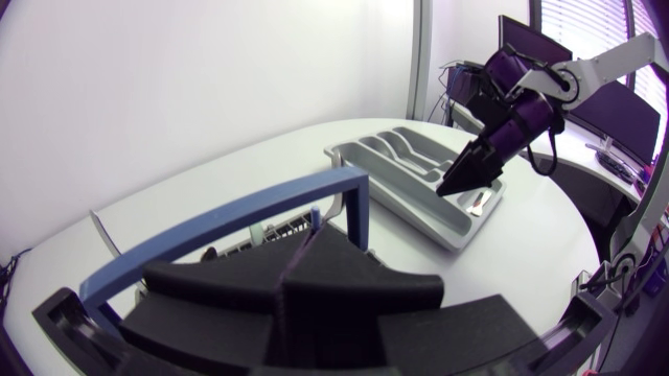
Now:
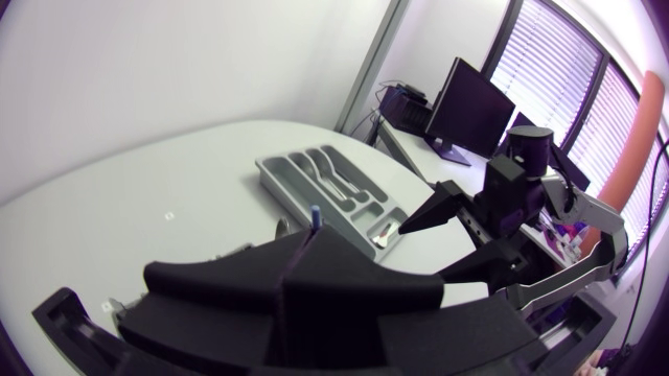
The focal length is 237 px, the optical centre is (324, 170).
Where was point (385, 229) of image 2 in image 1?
[477, 198]
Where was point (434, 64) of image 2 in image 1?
[484, 35]
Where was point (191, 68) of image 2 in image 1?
[244, 80]
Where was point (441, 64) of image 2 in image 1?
[490, 34]
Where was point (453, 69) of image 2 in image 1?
[500, 29]
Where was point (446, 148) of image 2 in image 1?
hidden
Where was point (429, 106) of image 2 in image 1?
hidden
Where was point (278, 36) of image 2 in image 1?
[321, 35]
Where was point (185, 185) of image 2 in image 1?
[254, 185]
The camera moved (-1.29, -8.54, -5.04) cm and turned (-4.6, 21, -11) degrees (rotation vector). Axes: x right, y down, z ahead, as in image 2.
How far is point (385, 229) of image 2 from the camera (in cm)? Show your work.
In image 1: (477, 198)
Lens distortion: too large to triangulate
Estimated depth ~ 59.4 cm
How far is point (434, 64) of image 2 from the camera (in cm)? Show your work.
In image 1: (484, 35)
Lens distortion: too large to triangulate
Estimated depth ~ 179.9 cm
